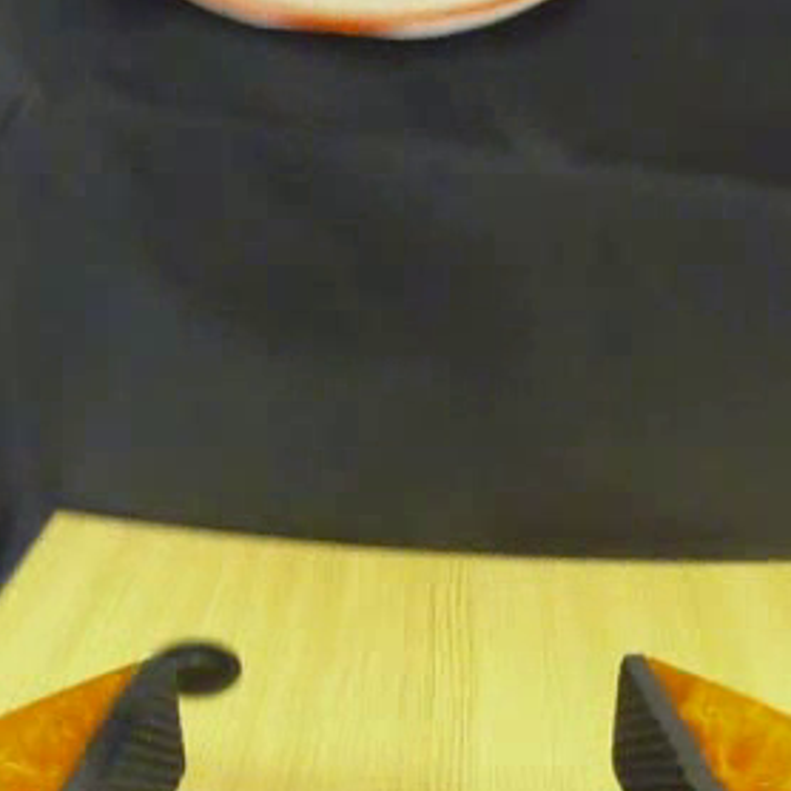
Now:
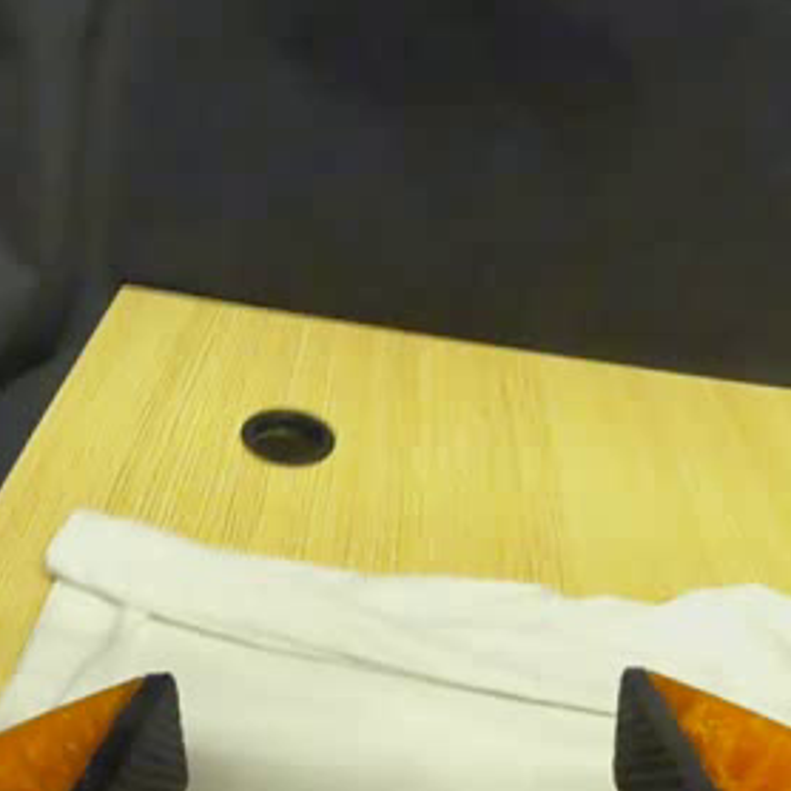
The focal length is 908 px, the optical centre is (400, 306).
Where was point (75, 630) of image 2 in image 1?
out of view
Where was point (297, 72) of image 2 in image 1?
[173, 304]
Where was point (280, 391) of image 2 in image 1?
[194, 622]
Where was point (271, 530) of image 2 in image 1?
hidden
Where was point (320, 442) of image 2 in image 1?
[227, 671]
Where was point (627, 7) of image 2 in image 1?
[495, 203]
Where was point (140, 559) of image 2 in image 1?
out of view
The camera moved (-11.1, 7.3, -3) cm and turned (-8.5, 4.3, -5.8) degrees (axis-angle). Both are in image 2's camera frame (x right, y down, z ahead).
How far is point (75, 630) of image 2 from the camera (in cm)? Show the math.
Match in image 1: out of view, so can't triangulate
Depth by eye ~ 38.6 cm
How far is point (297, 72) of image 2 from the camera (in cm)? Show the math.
Match in image 1: (173, 304)
Lens distortion: too large to triangulate
Depth by eye ~ 56.7 cm
